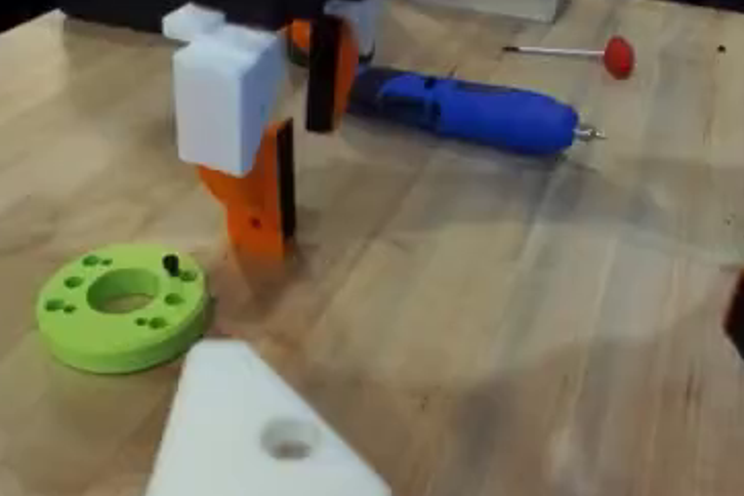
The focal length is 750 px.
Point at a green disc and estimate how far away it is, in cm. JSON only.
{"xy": [126, 300], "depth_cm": 42.1}
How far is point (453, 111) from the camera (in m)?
0.570
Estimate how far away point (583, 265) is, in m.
0.473
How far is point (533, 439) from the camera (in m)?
0.360
